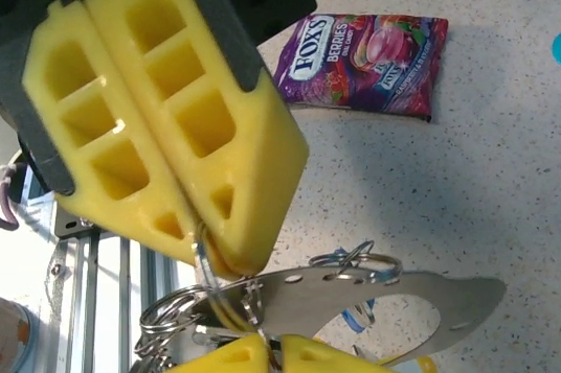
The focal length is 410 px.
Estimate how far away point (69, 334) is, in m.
0.323
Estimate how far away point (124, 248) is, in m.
0.359
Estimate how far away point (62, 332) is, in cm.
32.5
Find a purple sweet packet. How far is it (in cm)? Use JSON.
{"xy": [363, 63], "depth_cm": 38.4}
